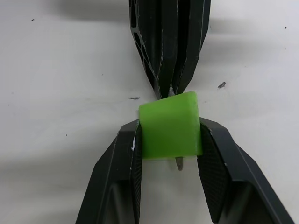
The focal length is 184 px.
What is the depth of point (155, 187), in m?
0.092
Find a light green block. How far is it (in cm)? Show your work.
Pixel: (170, 124)
Edges: (167, 97), (173, 157)
Size in pixels = √((173 - 167)² + (157 - 97)²) = 60 px
Physical size ≈ 2.8 cm
Depth = focal length × physical size / size in pixels = 184 × 2.8 / 60 = 8.6 cm
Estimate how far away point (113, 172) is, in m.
0.061
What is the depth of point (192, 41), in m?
0.082
